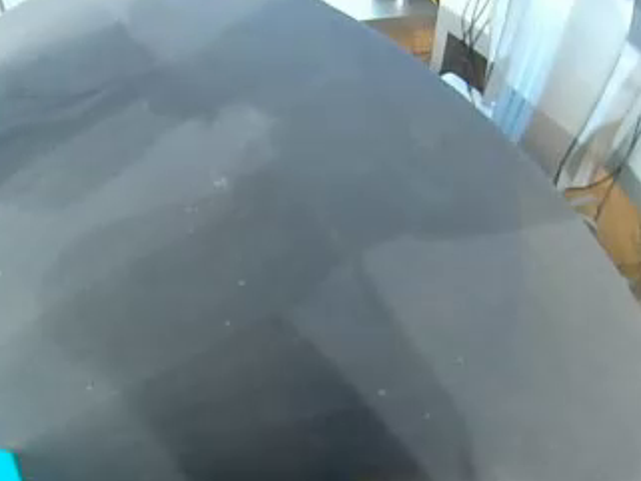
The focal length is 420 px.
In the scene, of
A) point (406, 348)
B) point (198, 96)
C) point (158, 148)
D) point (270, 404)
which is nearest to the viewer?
point (270, 404)

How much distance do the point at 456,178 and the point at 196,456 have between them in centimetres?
37.4

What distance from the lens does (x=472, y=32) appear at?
1.094 m

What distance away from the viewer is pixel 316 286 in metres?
0.367

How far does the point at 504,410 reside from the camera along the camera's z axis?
12.67 inches

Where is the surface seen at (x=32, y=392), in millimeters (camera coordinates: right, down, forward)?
(-255, 131, 296)

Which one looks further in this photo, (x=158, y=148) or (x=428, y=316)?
(x=158, y=148)

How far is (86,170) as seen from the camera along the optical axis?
1.422 feet

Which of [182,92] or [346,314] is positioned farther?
[182,92]

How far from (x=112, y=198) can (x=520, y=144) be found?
0.759 meters

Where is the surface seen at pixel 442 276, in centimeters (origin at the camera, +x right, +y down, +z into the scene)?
(11.4, 2.8, 38.2)

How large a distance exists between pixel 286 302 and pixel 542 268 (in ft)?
0.877

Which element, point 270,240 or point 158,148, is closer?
point 270,240

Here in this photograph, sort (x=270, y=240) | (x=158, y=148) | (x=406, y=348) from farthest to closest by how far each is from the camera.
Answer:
(x=158, y=148), (x=270, y=240), (x=406, y=348)

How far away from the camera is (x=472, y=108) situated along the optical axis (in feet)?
1.681

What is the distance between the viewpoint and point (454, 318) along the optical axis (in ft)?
1.184

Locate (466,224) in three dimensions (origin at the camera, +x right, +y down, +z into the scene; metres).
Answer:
(0.149, -0.022, 0.414)

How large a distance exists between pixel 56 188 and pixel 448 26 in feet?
4.304

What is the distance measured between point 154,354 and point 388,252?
0.228m

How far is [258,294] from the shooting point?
1.181 ft

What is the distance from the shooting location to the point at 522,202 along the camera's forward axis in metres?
0.438

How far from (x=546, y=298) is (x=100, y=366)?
0.427 metres

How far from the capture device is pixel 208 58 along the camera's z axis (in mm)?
546
